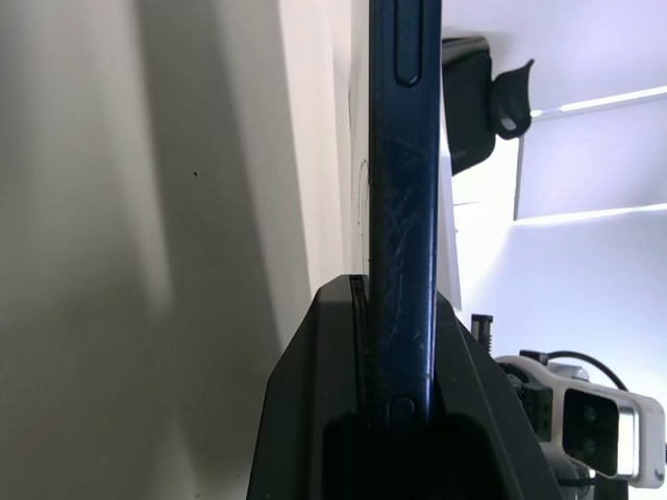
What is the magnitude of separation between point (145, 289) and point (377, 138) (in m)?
0.061

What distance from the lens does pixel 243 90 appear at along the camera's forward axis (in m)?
0.138

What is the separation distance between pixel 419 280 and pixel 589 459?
0.236 metres

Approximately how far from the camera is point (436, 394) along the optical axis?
0.063 meters

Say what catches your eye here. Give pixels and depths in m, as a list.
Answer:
- phone (404, 209): 0.060 m

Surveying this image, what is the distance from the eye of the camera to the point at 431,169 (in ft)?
0.198

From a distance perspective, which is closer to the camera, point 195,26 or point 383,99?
point 383,99

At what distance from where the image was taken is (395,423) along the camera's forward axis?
0.197 feet

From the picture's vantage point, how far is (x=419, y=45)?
6.1cm

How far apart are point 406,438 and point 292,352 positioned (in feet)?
0.075

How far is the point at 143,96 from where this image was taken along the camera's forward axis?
95 mm

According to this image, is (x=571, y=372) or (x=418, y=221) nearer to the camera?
(x=418, y=221)

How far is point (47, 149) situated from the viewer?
0.074 metres

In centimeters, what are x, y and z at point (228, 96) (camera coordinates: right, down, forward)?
(-3.3, -5.0, 13.0)

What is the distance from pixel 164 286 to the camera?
9.4cm

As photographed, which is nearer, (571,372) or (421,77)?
(421,77)

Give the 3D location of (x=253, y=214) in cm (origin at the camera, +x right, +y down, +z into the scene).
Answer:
(-2.6, -1.3, 13.6)

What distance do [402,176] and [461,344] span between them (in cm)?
3.2
